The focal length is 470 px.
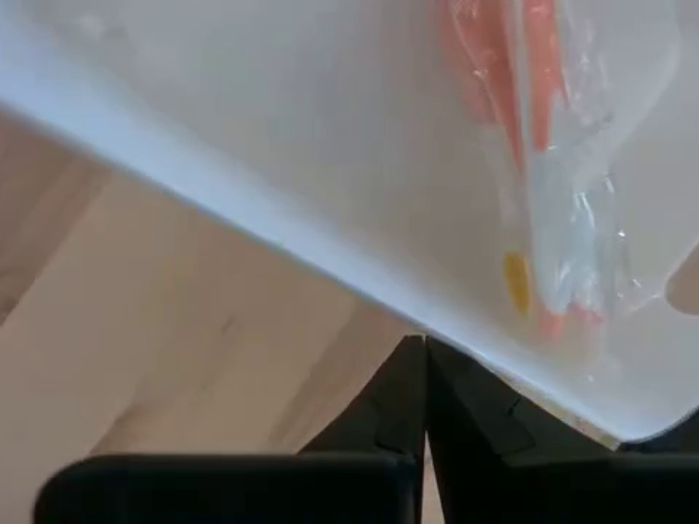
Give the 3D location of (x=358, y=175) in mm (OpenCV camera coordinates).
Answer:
(4, -29, 159)

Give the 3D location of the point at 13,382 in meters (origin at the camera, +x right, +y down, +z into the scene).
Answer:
(-0.101, 0.036, 0.149)

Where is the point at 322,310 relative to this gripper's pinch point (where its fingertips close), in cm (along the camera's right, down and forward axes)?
(-2.9, -0.2, 6.8)

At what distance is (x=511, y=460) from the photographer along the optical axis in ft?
0.177

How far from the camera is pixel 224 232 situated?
5.94 inches

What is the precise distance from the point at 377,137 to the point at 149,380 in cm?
11.2

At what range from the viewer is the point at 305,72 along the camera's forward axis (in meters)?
0.141

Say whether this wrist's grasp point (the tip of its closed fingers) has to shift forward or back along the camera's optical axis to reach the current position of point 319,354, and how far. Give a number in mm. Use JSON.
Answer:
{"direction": "forward", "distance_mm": 75}

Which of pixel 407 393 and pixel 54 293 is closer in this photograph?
pixel 407 393

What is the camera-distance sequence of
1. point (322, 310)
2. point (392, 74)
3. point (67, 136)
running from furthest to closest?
point (322, 310) > point (392, 74) > point (67, 136)

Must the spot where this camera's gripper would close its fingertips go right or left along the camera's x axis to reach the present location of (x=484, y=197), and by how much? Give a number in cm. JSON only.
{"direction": "right", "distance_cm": 3.2}

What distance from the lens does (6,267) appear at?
0.135m

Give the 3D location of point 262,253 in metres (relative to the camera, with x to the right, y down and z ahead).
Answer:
(-0.028, -0.003, 0.158)

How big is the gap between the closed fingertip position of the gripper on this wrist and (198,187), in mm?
85

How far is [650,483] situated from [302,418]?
174 millimetres

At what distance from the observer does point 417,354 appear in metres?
0.092

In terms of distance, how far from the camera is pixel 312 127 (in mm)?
148

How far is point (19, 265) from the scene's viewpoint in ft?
0.447

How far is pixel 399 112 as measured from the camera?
15.4 centimetres

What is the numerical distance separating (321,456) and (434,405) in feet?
0.181

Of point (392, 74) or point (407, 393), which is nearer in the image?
point (407, 393)

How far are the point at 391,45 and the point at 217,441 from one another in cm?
15.6

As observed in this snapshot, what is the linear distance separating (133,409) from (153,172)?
0.274ft

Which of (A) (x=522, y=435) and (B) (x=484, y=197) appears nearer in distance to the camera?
(A) (x=522, y=435)

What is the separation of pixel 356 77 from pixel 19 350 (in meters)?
0.129

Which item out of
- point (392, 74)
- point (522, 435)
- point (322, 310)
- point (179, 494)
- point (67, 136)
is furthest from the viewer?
point (322, 310)

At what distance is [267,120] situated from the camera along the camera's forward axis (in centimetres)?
14.3
